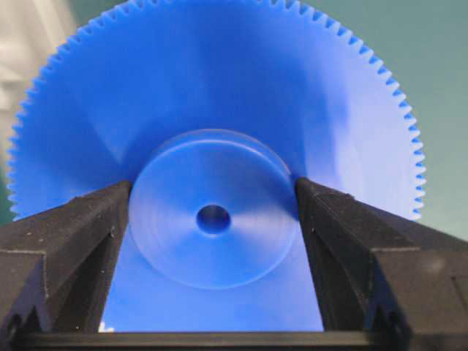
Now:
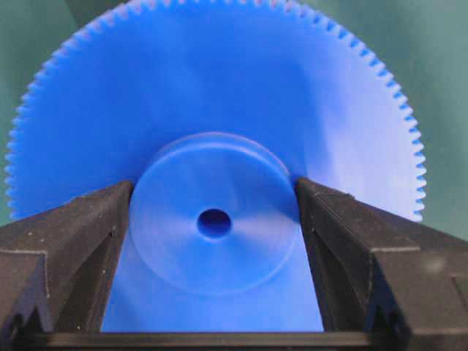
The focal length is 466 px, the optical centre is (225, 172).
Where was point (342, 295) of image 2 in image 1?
on the gripper
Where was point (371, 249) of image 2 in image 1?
on the gripper
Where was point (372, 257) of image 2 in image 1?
on the gripper
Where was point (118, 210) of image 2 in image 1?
on the gripper
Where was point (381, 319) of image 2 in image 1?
on the gripper
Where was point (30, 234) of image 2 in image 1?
on the gripper
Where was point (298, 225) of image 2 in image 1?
moved
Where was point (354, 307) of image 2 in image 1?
on the gripper
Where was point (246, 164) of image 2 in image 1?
moved
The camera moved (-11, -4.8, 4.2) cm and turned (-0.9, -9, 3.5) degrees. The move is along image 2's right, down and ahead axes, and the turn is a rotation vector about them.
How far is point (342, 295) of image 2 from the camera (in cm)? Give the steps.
Same point in image 1: it moves with the camera, so can't triangulate
Depth by eye ~ 12.7 cm
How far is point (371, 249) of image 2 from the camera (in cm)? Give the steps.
Same point in image 1: it moves with the camera, so can't triangulate
Depth by eye ~ 9.7 cm
